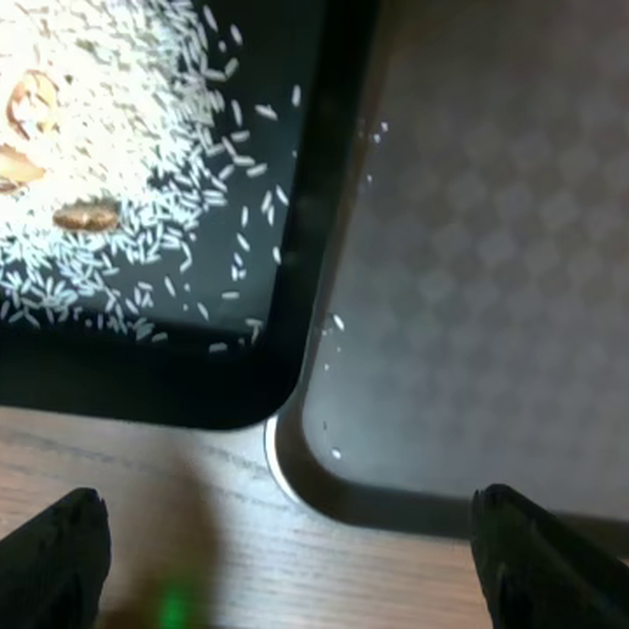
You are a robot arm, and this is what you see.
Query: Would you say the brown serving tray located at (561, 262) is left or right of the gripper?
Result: right
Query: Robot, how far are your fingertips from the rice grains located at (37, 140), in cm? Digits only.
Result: 14.7
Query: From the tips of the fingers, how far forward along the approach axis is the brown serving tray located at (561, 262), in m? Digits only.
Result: 0.127
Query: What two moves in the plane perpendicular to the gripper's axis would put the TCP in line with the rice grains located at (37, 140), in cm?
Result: 7.9 left, 4.3 up
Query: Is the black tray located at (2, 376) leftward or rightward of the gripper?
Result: left
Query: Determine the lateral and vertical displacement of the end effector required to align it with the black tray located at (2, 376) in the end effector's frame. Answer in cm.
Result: 9.3 left, 2.8 down
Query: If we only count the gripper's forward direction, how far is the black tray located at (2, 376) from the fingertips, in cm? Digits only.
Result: 8.7
